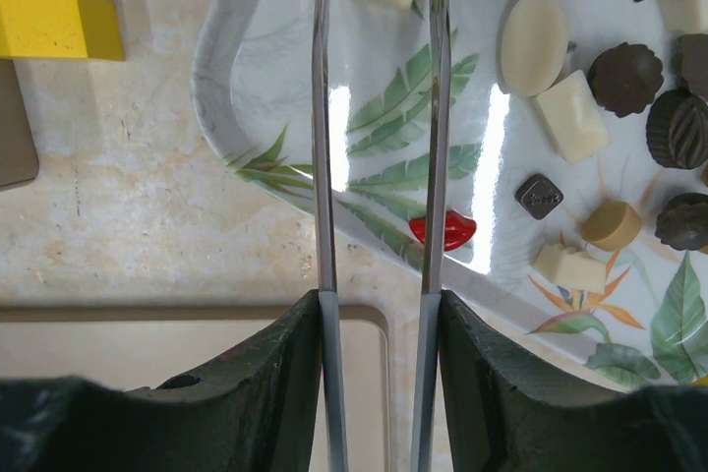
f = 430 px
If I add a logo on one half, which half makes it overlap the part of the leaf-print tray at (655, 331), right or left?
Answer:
right
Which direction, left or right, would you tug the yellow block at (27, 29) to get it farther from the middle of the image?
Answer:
left
